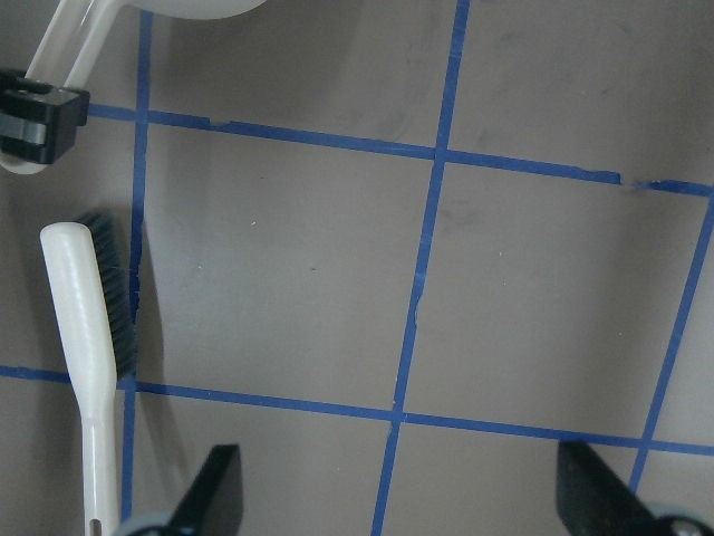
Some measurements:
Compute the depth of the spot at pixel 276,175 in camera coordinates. The depth is 42.8 cm.
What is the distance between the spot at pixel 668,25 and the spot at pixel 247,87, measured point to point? Looks like 33.8 cm.
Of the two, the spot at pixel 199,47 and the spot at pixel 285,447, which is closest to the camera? The spot at pixel 199,47 is closer to the camera.
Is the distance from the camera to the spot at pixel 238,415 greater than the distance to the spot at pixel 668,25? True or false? true
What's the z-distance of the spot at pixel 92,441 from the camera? Estimated at 41.1 cm.
